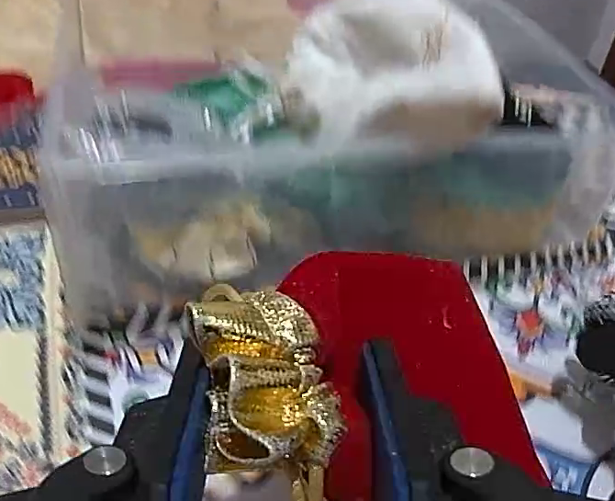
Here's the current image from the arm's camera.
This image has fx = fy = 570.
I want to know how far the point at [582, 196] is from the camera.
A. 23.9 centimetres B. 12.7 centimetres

A

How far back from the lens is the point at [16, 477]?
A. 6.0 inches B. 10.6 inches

A

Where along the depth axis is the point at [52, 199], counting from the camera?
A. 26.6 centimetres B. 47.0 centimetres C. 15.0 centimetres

C

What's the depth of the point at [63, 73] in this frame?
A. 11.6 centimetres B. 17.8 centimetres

B

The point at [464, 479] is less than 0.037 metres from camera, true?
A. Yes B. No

B

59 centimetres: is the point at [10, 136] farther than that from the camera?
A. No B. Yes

A

